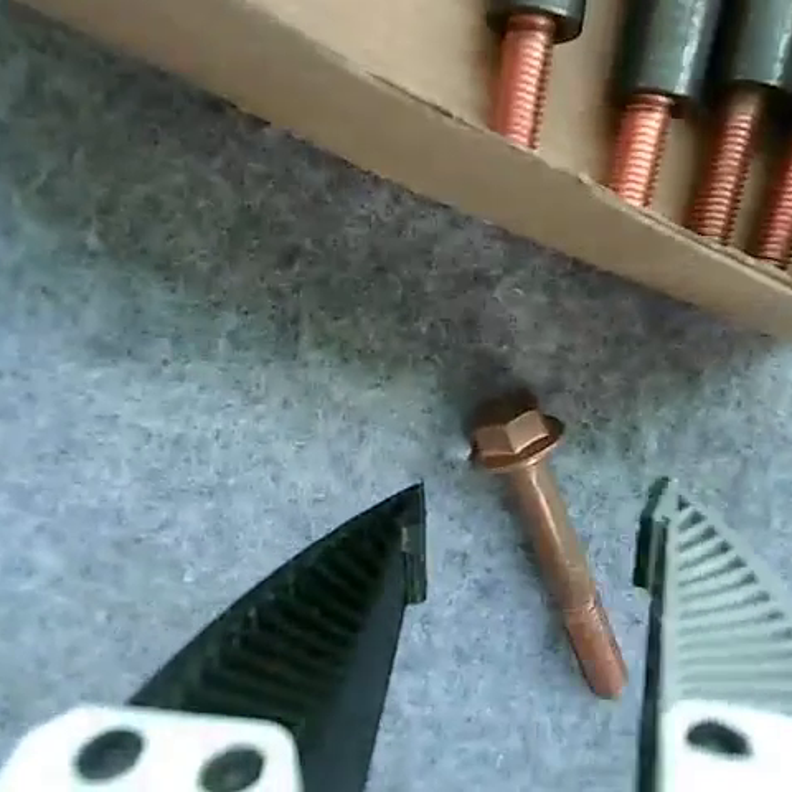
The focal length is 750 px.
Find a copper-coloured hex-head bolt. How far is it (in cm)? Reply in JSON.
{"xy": [513, 441], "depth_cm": 14.1}
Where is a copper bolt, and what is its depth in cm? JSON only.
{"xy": [649, 114], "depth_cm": 13.8}
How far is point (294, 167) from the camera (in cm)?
12.9
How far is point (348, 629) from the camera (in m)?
0.096
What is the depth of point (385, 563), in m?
0.109
